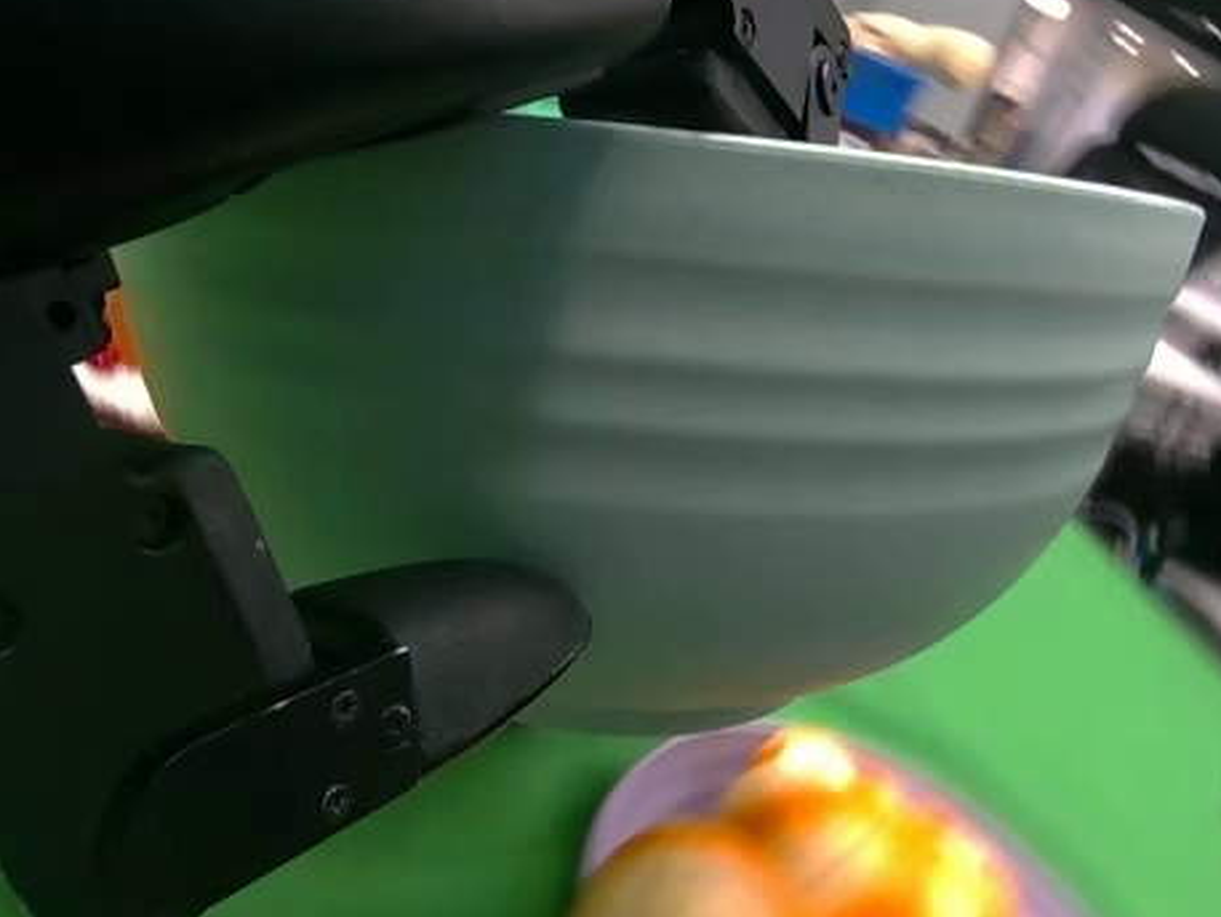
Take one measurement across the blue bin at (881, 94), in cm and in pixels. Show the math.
True span ≈ 7.4 cm
Edges: (869, 128), (891, 63)
Span in pixels = √((891 - 869)² + (128 - 63)²) = 69 px
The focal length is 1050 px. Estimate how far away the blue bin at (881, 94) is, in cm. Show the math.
Depth = focal length × true span / span in pixels = 1050 × 7.4 / 69 = 112.6 cm
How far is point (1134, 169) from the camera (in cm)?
206.3
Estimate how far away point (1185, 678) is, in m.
0.63
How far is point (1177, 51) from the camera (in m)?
5.30
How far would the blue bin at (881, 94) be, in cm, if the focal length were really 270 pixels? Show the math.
Depth = focal length × true span / span in pixels = 270 × 7.4 / 69 = 29.0 cm
